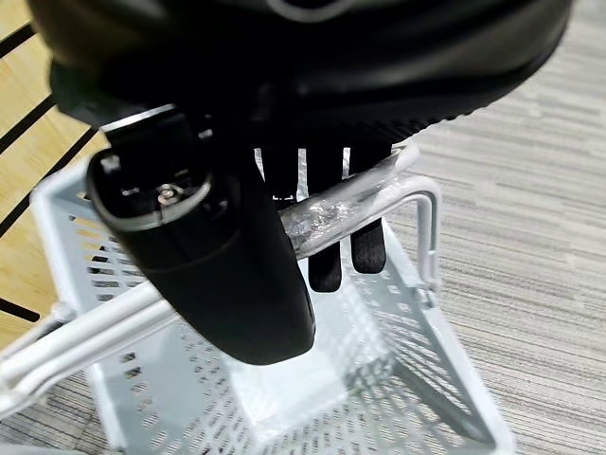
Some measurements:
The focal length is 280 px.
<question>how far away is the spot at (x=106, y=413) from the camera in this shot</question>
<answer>Roughly 19.8cm.</answer>
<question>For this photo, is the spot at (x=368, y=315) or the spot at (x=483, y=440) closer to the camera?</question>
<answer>The spot at (x=483, y=440) is the nearer one.</answer>
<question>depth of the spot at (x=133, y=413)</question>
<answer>21.4cm from the camera.</answer>
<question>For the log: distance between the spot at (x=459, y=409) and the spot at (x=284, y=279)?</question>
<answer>Around 25.5cm.</answer>
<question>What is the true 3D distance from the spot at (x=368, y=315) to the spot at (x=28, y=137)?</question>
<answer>They're about 62.0cm apart.</answer>
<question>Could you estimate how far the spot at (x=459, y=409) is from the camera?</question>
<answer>Close to 24.2cm.</answer>
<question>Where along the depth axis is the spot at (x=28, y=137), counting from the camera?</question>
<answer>Its depth is about 47.7cm.</answer>
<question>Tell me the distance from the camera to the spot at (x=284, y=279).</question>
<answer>Maybe 7.5cm.</answer>
